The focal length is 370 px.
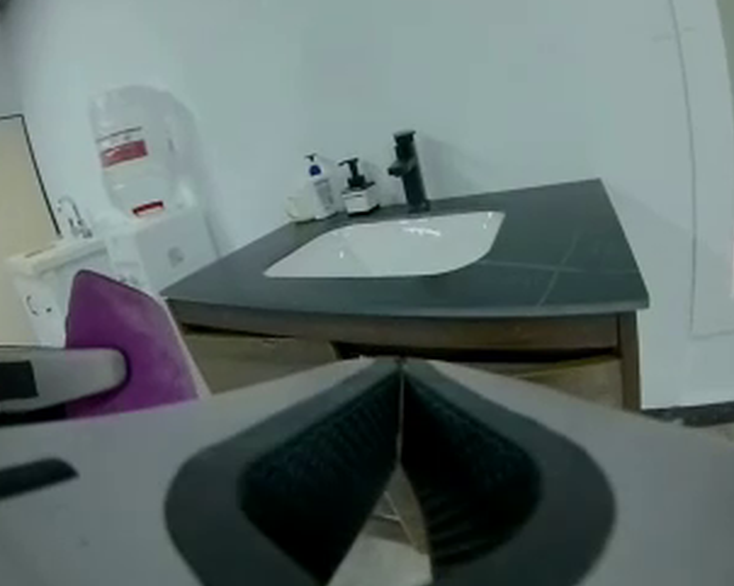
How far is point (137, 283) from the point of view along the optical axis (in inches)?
49.25

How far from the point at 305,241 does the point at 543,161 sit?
0.579 m

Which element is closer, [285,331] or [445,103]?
[285,331]

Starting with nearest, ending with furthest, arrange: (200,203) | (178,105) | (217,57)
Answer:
(217,57) < (178,105) < (200,203)

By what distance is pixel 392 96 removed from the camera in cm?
78.7

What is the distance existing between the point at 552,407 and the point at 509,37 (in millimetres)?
800

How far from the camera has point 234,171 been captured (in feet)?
3.788

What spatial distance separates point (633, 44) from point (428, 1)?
0.458 m

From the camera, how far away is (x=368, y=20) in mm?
712

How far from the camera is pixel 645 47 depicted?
493 mm

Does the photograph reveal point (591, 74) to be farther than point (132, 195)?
No

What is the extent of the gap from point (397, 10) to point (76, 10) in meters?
1.823

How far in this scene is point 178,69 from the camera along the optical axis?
106.6 centimetres

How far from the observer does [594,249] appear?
43.2 cm

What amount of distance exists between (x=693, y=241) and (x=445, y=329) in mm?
665

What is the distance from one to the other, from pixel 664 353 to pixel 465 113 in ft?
2.625

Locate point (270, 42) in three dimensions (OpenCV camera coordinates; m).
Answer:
(-0.290, -0.686, 0.855)

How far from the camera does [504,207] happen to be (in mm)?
688

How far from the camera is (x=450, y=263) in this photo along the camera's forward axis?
21.14 inches

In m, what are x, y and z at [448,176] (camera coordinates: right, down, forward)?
(0.196, -0.274, 0.830)

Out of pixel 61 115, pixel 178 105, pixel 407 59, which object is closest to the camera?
pixel 407 59

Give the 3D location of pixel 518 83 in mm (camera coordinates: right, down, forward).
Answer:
(326, -430, 647)

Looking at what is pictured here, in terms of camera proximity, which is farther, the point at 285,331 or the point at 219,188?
the point at 219,188
